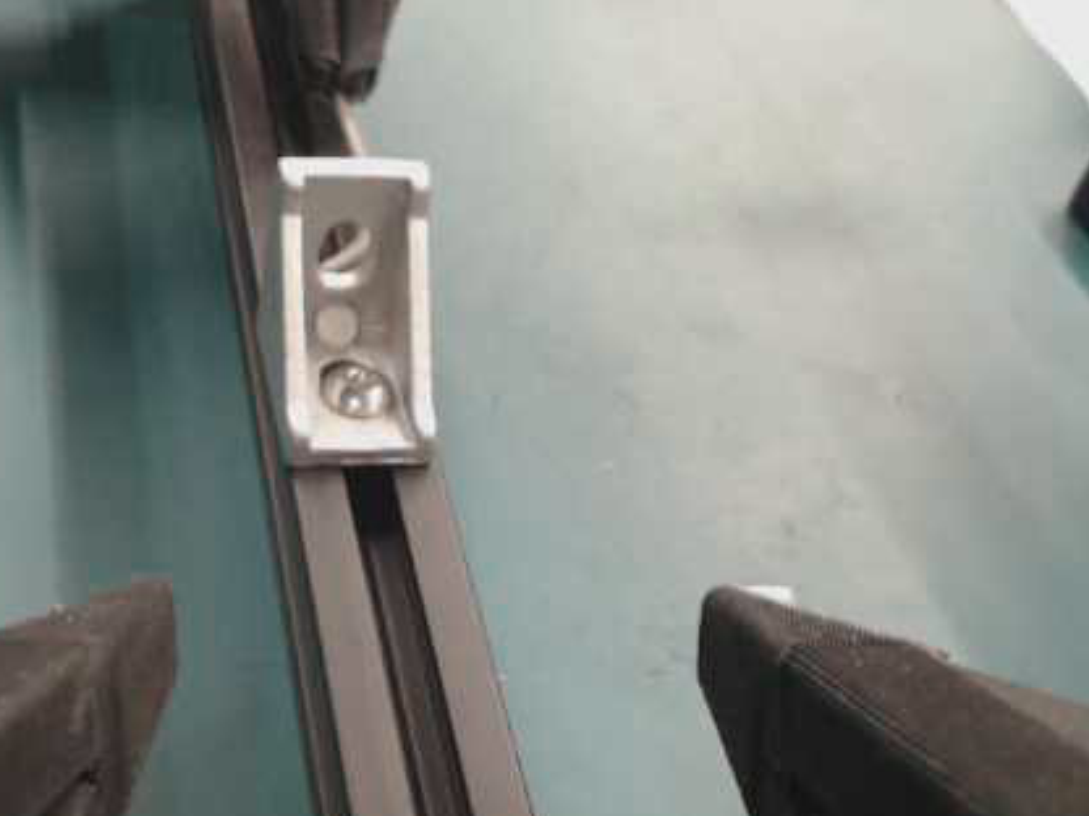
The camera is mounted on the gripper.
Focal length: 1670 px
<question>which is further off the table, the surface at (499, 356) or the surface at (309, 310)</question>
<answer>The surface at (309, 310)</answer>
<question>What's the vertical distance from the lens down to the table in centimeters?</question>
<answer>17.7 centimetres</answer>
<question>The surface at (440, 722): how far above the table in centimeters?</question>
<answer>3.7 centimetres</answer>
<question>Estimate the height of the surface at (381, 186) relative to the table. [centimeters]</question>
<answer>6.3 centimetres</answer>
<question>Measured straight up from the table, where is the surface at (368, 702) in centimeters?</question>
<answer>3.8 centimetres</answer>
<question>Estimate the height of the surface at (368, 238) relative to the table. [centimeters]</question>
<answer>5.5 centimetres</answer>
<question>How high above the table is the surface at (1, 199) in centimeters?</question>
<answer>0.0 centimetres</answer>
